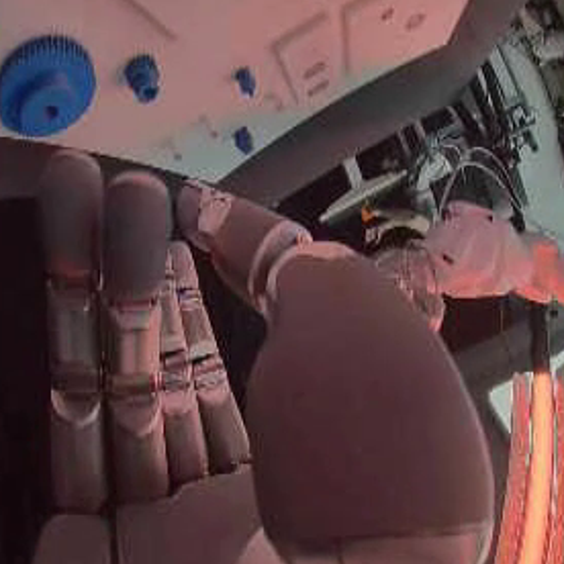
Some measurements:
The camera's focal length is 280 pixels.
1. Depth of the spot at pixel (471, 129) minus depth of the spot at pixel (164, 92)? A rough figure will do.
Just about 0.38 meters.
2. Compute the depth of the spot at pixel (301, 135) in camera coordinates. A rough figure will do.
Maybe 0.41 meters.
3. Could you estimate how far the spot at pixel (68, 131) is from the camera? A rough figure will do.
Looks like 0.15 meters.
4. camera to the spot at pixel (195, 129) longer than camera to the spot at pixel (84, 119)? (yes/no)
yes
